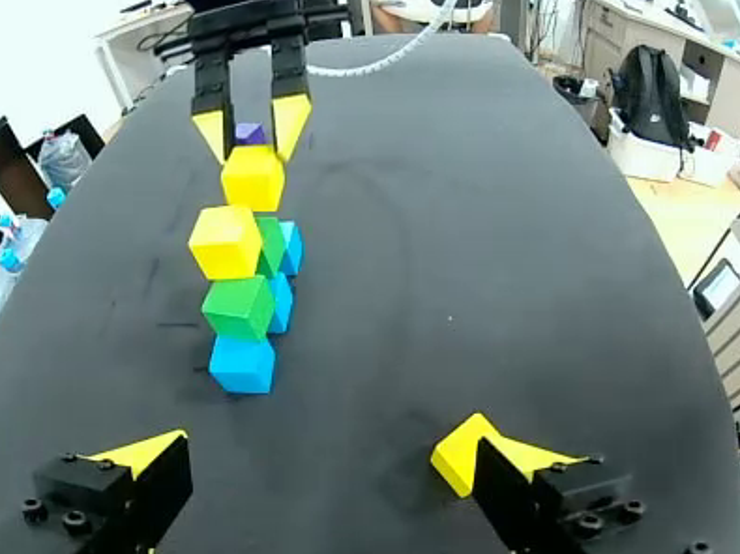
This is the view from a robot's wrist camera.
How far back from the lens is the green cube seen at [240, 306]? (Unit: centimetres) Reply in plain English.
In camera coordinates, the green cube seen at [240, 306] has a depth of 21.3cm.

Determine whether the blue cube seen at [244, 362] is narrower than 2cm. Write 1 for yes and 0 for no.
0

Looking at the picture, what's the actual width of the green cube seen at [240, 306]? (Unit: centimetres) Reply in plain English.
The green cube seen at [240, 306] has a width of 4.1cm.

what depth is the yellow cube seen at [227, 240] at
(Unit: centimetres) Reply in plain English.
The yellow cube seen at [227, 240] lies at roughly 20.3cm from the camera.

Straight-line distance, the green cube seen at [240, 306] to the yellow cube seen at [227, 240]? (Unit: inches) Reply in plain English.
Straight-line distance, the green cube seen at [240, 306] to the yellow cube seen at [227, 240]: 1.4in.

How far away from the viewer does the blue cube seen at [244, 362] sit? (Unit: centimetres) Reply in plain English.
The range from the camera to the blue cube seen at [244, 362] is 22.4cm.

